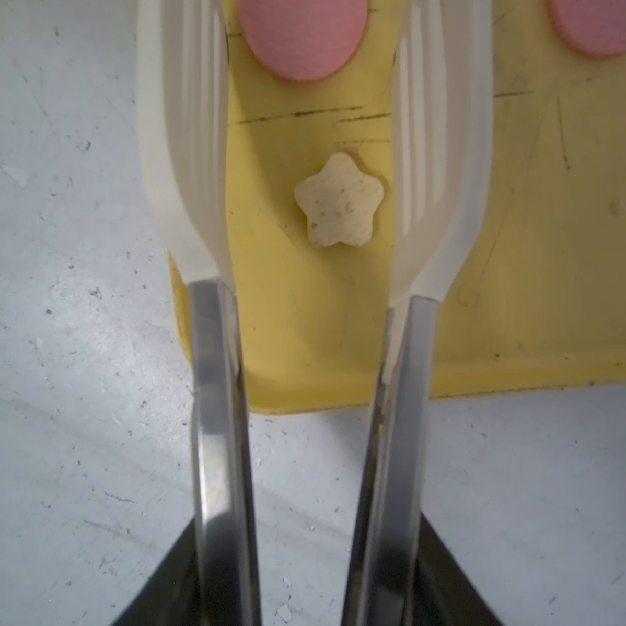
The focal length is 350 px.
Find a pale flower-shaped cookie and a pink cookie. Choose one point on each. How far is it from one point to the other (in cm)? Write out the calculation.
Pale flower-shaped cookie: at (338, 196), depth ≈ 12.4 cm
Pink cookie: at (303, 34), depth ≈ 11.6 cm
Offset in the image plane ≈ 4.9 cm
Depth offset = 12.4 - 11.6 = 0.8 cm
Total distance = sqrt(offset in the image plane^2 + depth offset^2) = sqrt(4.9^2 + 0.8^2) = 5.0 cm
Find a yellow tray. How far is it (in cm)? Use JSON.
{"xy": [613, 282], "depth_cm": 13.8}
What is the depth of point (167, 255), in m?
0.133
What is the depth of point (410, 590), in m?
0.063
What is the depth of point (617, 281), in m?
0.138
